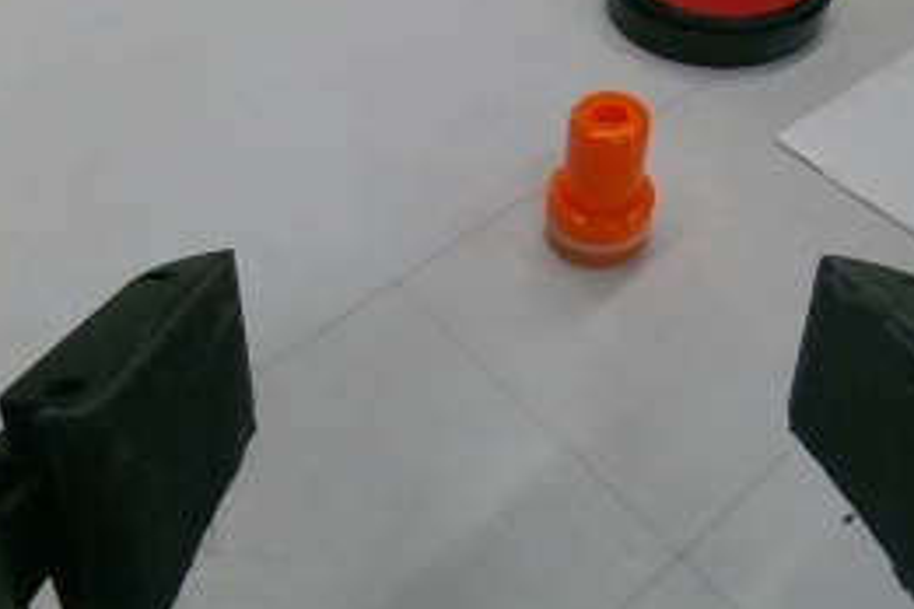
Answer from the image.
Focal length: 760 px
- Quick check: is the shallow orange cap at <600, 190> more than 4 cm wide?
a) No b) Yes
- a)
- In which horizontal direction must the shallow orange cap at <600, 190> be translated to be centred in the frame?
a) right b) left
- b)
